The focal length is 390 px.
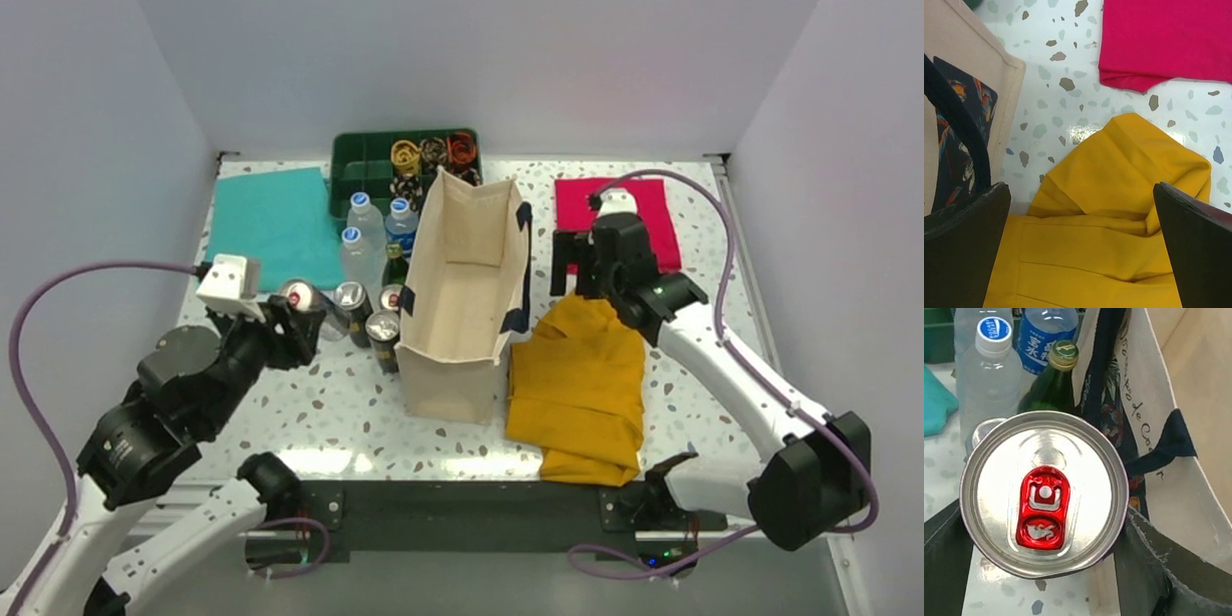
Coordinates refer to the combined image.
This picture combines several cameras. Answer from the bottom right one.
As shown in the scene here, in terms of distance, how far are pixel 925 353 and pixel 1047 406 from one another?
21.8cm

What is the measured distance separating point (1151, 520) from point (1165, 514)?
2.4 cm

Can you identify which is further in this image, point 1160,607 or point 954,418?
point 954,418

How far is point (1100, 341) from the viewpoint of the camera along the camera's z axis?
388 mm

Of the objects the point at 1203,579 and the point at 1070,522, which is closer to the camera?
the point at 1203,579

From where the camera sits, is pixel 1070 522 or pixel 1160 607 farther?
pixel 1070 522

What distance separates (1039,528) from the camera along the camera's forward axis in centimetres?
11.8

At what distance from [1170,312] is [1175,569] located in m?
0.434

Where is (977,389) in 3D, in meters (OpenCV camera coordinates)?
(-0.094, -0.068, 0.360)

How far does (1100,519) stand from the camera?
12.0 centimetres

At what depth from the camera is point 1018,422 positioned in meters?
0.122

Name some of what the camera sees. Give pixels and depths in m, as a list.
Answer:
- green bottle [1056,375]: 0.380 m
- silver beverage can [1043,496]: 0.117 m

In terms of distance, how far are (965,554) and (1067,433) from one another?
0.173ft

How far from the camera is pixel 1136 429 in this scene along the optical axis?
35.9 centimetres

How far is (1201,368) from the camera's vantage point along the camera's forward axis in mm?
470

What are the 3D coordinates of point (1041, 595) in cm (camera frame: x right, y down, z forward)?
(-4.1, 14.8, 44.1)

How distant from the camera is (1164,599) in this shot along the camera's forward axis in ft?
0.251

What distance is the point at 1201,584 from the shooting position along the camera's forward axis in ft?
0.248
